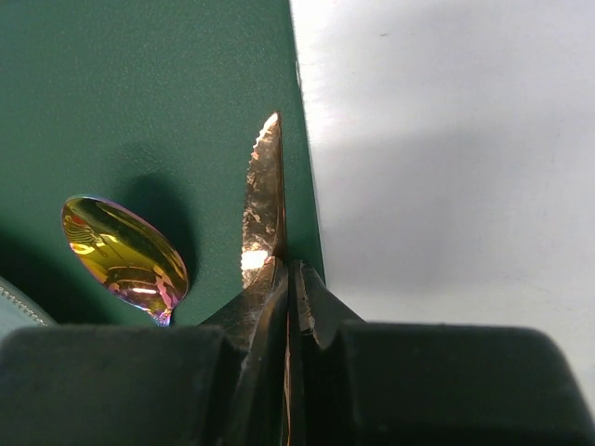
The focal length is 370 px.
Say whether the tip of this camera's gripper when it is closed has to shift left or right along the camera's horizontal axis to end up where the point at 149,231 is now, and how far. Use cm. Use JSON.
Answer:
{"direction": "left", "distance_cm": 5.1}

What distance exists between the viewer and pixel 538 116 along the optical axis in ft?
0.425

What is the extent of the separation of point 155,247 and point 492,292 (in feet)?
0.456

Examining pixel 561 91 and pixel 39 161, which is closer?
pixel 561 91

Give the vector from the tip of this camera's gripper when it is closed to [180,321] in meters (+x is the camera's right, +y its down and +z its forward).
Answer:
(-0.052, 0.029, 0.024)

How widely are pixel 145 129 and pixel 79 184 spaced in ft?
0.133

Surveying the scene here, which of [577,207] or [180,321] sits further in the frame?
[180,321]

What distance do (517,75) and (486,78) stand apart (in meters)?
0.010

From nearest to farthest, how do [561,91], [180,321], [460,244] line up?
[561,91] → [460,244] → [180,321]

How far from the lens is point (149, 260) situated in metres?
0.136

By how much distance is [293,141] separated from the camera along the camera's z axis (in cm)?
14.0

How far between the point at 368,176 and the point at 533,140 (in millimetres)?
61

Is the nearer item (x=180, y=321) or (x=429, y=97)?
(x=429, y=97)

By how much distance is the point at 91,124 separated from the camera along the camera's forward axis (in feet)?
0.480

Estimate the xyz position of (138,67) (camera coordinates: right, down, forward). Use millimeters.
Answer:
(-59, -58, 137)

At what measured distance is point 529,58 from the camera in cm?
12.4

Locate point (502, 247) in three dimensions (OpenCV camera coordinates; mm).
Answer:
(84, 11, 147)

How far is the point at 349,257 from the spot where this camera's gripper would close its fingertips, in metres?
0.026

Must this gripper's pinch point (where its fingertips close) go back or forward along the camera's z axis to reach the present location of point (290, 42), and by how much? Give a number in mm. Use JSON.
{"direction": "back", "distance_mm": 21}

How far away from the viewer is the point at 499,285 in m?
0.153

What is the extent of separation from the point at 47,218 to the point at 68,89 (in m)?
0.059

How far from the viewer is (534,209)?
0.141 meters

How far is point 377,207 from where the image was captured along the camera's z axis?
0.147m

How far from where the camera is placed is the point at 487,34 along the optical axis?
12.3 centimetres

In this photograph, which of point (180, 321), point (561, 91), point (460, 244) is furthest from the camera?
point (180, 321)

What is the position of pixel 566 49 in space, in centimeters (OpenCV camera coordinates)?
(9.2, -5.7, 12.2)

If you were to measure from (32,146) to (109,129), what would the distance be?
0.037 metres
